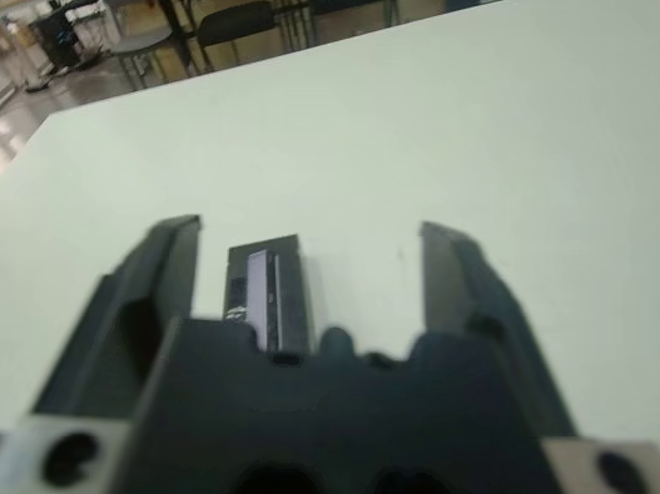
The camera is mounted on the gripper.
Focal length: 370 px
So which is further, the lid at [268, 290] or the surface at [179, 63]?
The surface at [179, 63] lies farther out.

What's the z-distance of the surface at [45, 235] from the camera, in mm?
369 mm.

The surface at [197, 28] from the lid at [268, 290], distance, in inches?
Looks like 93.4 in.

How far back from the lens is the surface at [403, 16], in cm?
I'd say 249.9 cm.

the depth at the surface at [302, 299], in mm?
Around 225 mm.

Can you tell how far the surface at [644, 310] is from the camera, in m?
The surface at [644, 310] sits about 0.218 m away.

